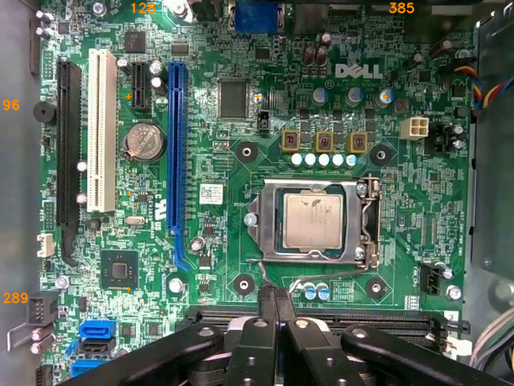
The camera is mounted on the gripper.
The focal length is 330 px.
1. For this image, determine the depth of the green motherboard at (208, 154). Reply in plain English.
The green motherboard at (208, 154) sits about 18.8 centimeters away.
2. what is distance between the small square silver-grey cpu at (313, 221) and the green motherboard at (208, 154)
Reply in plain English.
That's roughly 6.9 centimeters.
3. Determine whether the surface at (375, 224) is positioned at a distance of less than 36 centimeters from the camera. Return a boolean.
true
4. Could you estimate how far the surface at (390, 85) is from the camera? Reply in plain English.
Maybe 18.3 centimeters.
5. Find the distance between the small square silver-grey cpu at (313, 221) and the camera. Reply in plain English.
About 18.1 centimeters from the camera.
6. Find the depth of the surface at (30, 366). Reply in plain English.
Depth: 18.8 centimeters.
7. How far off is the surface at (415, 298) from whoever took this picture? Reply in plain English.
Somewhere near 18.7 centimeters.
